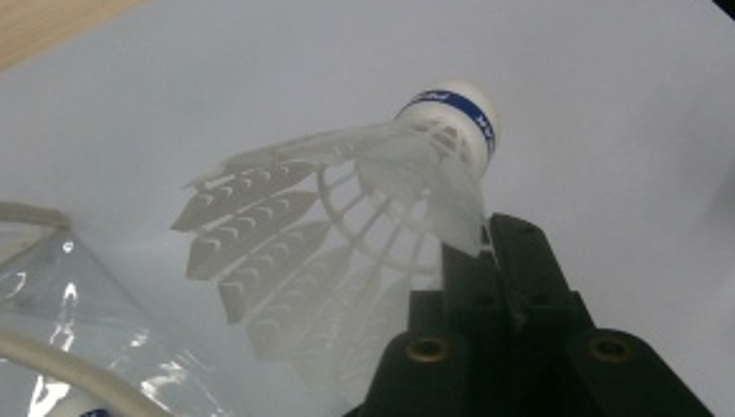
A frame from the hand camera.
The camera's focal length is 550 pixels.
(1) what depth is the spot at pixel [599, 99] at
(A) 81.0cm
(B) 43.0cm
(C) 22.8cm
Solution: (B)
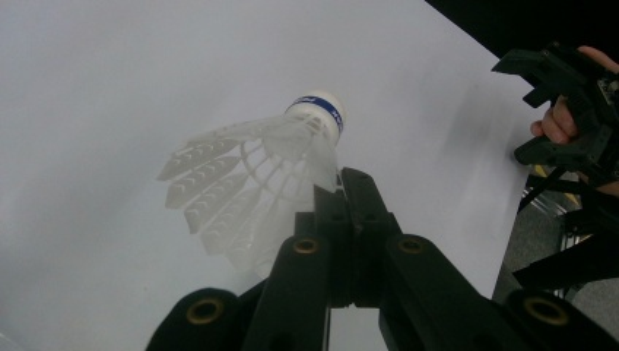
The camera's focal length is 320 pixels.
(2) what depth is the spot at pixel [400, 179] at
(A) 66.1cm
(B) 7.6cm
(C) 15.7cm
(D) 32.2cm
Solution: (D)
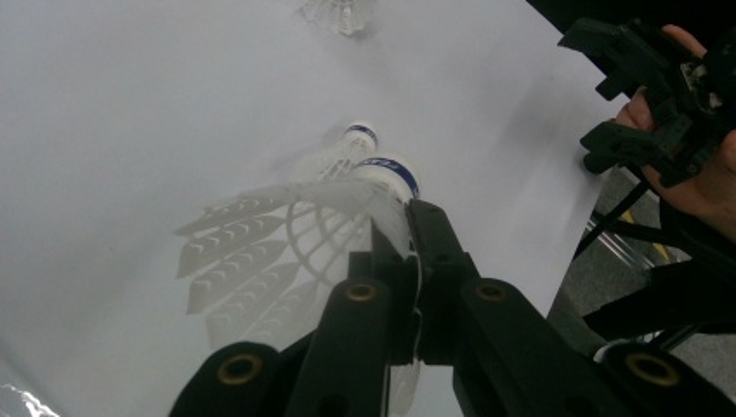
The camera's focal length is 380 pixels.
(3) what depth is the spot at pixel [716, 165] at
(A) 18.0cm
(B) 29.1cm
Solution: (B)
